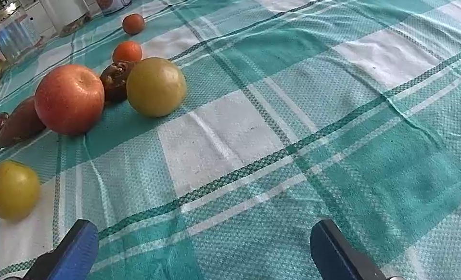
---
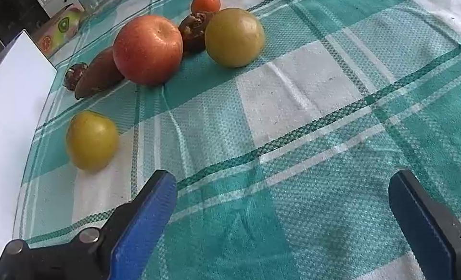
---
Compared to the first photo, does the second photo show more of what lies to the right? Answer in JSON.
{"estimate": "no"}
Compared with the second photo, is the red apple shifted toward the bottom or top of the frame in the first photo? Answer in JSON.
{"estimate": "bottom"}
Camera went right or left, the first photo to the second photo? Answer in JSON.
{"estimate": "left"}
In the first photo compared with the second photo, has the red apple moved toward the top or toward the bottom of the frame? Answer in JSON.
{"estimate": "toward the bottom"}
